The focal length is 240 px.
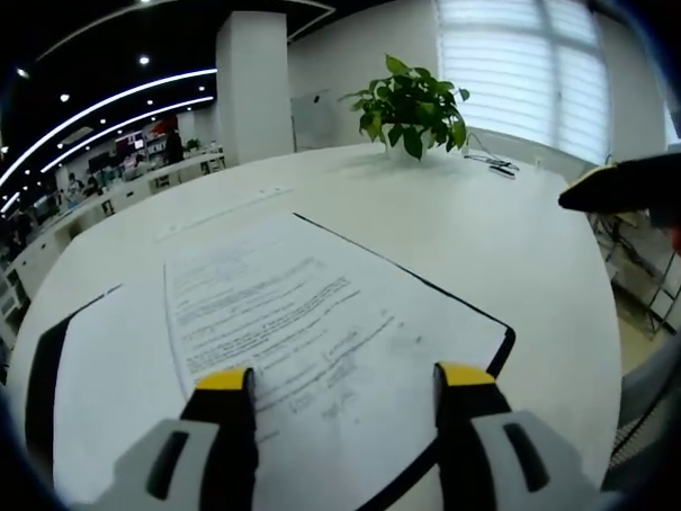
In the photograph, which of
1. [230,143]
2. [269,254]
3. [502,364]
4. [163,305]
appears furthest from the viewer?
[230,143]

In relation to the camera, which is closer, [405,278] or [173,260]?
[405,278]

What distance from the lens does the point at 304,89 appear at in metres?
3.009

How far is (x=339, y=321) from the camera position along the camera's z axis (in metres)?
0.150

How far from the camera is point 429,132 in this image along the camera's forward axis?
646 millimetres

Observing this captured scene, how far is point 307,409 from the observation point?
9.9cm

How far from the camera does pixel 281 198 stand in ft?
1.364

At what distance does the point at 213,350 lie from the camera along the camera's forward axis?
12.9 centimetres

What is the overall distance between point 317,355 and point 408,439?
0.069 metres

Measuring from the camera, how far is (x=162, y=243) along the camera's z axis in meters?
0.296

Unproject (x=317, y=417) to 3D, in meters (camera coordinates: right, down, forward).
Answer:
(-0.011, 0.078, 0.095)

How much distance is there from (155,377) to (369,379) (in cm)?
14.0

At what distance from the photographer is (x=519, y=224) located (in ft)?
0.978

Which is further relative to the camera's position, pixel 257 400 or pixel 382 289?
pixel 382 289

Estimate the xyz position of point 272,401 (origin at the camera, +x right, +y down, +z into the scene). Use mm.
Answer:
(-35, 75, 102)

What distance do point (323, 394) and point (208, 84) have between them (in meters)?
7.149

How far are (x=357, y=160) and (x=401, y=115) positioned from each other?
0.221m

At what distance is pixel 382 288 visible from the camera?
0.577ft

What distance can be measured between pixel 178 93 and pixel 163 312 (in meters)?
6.957

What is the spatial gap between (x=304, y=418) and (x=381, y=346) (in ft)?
0.199

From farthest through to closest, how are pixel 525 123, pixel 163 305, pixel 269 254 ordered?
pixel 525 123, pixel 269 254, pixel 163 305

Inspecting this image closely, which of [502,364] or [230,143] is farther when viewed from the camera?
[230,143]

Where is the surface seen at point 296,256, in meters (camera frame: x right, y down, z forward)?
(-0.042, 0.000, 0.222)
